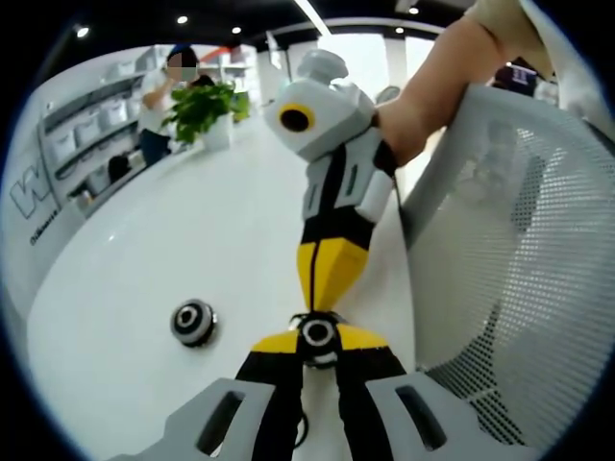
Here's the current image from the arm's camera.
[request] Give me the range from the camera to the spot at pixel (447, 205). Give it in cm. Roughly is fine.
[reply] Around 19 cm.
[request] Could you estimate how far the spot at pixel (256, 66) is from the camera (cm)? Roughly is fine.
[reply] Around 325 cm.
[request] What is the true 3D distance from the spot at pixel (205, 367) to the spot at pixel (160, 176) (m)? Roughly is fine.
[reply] Around 0.74 m.
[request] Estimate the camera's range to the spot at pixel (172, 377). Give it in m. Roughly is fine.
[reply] Around 0.11 m.
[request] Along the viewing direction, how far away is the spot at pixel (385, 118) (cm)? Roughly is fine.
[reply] Around 15 cm.
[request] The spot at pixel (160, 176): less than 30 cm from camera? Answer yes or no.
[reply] No.
